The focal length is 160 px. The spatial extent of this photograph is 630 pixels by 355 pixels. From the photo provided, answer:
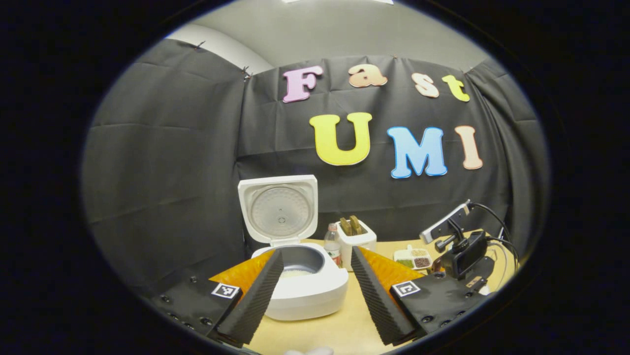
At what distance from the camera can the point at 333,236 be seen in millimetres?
564

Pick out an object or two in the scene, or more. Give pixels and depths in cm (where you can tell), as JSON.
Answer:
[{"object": "white toaster", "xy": [355, 240], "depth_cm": 52.8}, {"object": "clear bottle", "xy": [333, 244]}, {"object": "pale wooden table", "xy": [344, 330]}]

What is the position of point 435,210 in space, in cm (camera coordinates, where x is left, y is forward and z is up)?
(-71.3, 71.8, -21.2)

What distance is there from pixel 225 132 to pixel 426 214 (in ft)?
4.535

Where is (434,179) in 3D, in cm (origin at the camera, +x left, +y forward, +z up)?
(-68.6, 71.4, -0.3)

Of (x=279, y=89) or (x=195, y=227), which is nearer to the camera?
(x=195, y=227)

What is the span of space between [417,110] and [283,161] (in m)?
0.916

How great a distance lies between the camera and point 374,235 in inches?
21.02

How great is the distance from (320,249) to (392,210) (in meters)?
0.522

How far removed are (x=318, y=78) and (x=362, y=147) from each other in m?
0.644

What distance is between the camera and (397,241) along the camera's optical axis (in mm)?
721

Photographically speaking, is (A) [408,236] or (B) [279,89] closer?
(A) [408,236]

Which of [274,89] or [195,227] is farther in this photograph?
[274,89]

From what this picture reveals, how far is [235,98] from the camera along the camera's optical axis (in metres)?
0.914

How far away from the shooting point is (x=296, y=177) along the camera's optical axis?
49.3cm

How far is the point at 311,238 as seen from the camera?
0.941m

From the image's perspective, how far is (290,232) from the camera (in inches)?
21.50

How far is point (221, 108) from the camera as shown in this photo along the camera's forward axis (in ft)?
2.655
